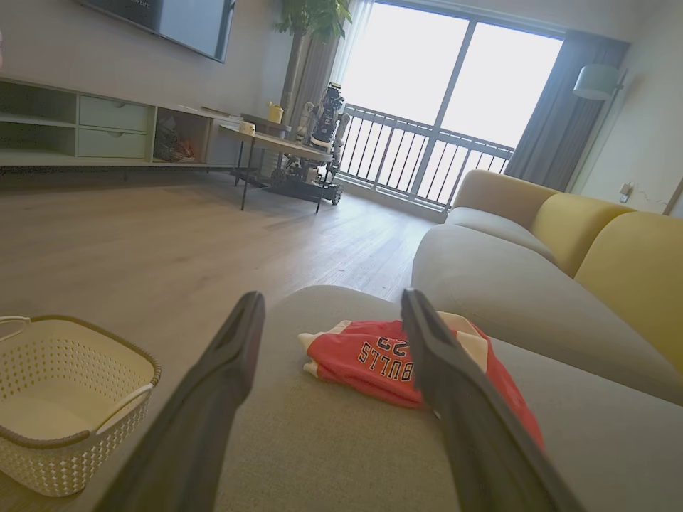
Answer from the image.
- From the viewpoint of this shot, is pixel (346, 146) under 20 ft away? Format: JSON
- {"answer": true}
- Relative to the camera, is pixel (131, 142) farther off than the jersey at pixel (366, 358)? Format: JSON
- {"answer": true}
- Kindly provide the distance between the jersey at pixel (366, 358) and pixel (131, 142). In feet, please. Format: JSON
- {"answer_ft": 6.9}
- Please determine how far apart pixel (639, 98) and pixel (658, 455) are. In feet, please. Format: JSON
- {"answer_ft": 10.1}
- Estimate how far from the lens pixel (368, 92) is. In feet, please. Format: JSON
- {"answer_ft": 13.6}
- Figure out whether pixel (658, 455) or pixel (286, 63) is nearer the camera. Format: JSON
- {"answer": "pixel (658, 455)"}
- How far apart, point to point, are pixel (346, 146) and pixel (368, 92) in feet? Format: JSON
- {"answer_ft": 2.1}
